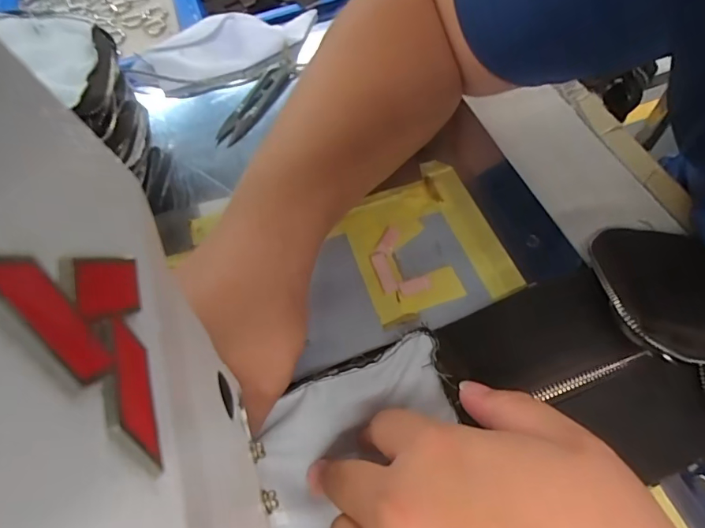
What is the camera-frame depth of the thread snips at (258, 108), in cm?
40.3
